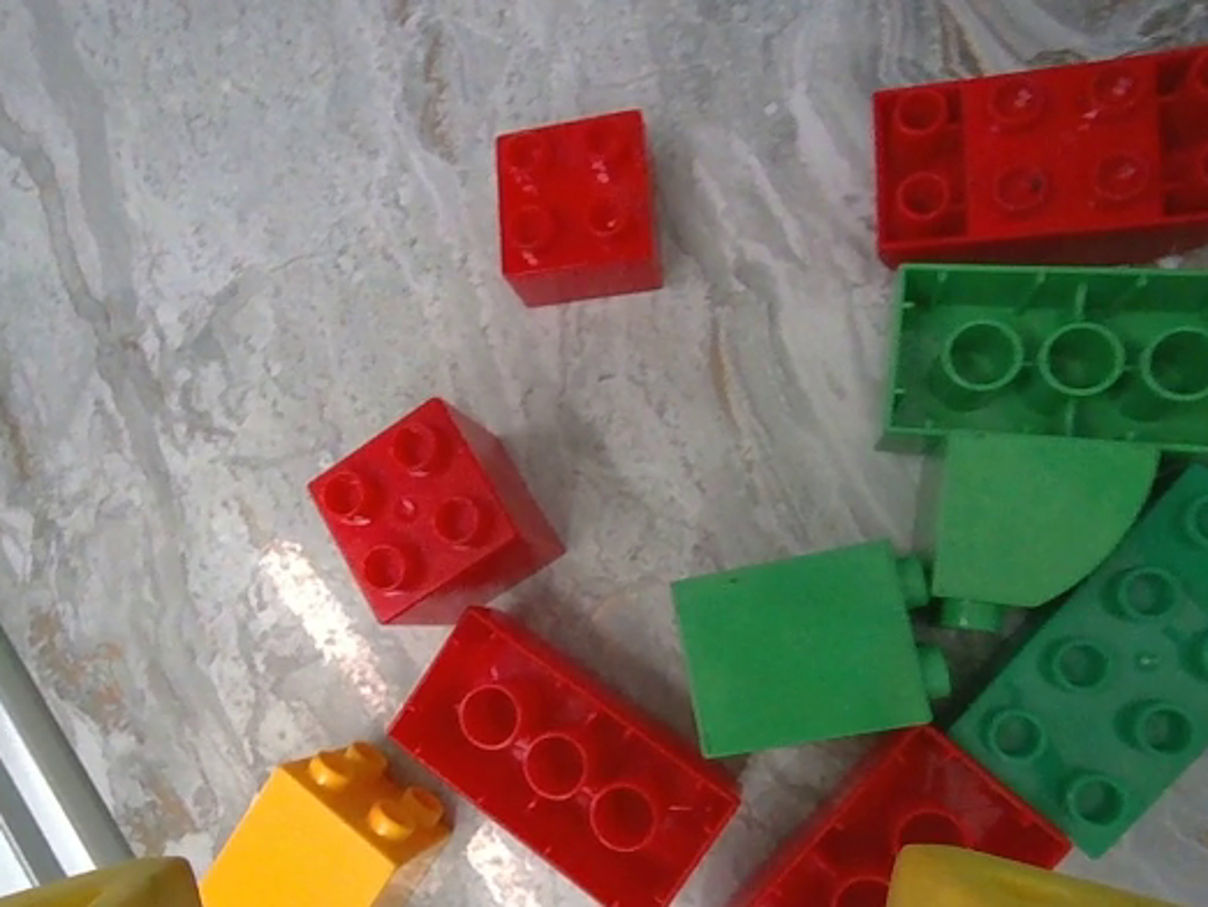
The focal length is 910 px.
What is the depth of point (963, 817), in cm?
15.7
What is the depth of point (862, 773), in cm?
16.4
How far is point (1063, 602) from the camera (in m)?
0.15
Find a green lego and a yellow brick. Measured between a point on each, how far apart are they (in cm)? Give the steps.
Green lego: pixel (801, 653), depth ≈ 15.6 cm
Yellow brick: pixel (329, 850), depth ≈ 17.4 cm
Difference across the image ≈ 9.4 cm
Depth difference = 17.4 - 15.6 = 1.8 cm
Total distance = √(difference across the image² + depth difference²) = √(9.4² + 1.8²) = 9.6 cm
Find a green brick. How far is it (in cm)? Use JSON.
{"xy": [1091, 352], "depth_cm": 15.9}
